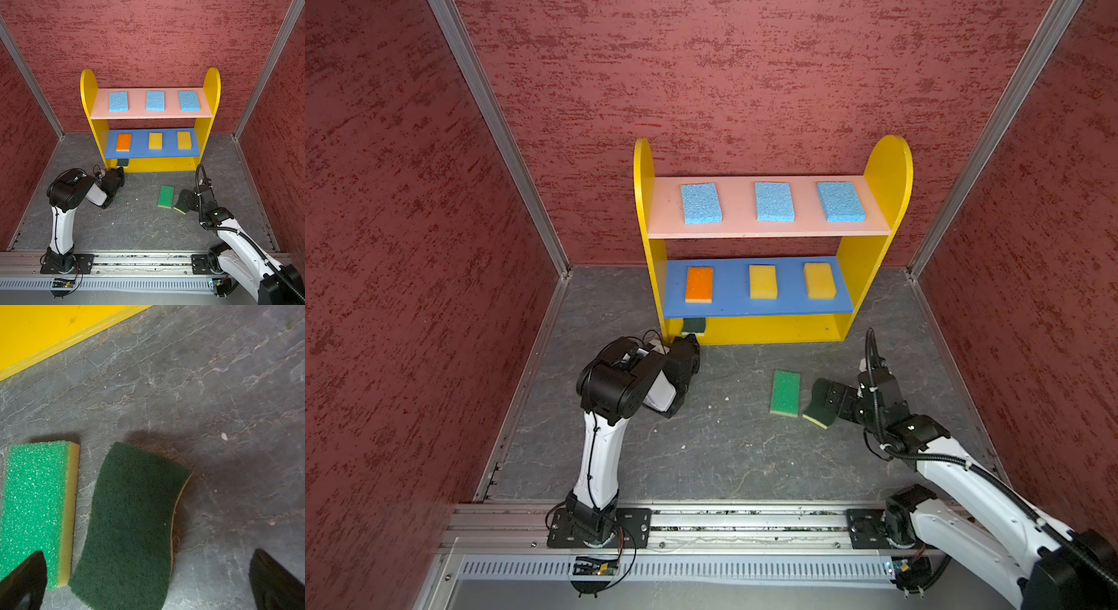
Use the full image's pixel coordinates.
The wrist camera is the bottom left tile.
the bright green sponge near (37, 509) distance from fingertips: 0.128 m
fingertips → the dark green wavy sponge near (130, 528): 0.056 m
